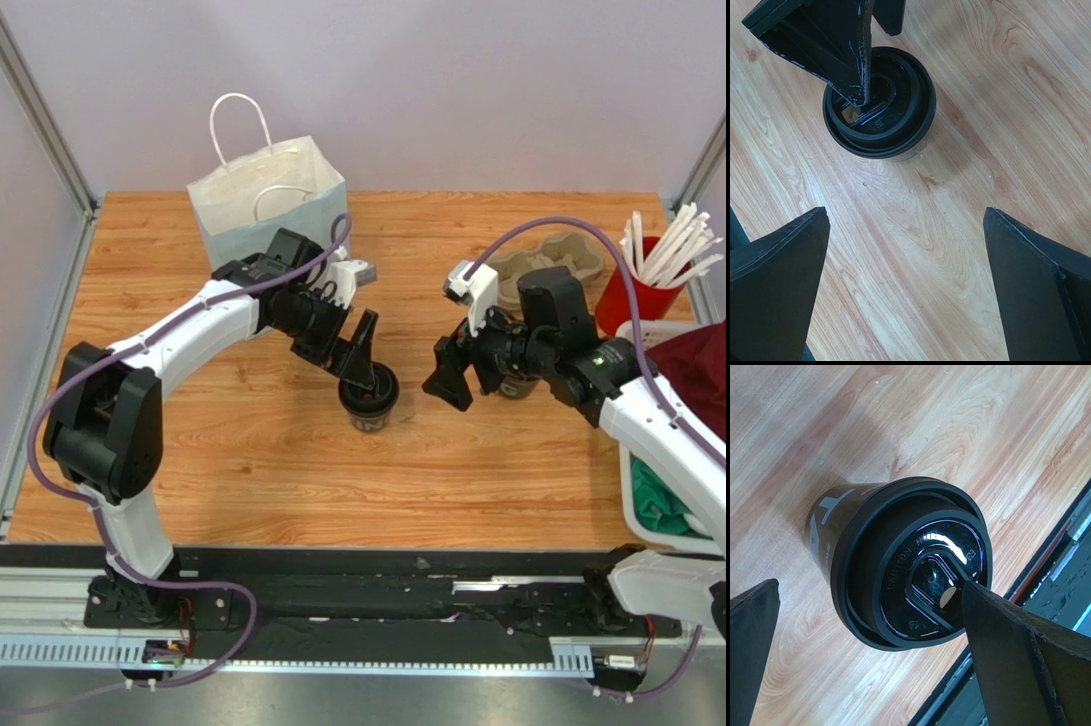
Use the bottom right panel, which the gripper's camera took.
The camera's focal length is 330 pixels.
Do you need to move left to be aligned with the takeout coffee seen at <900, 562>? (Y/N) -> N
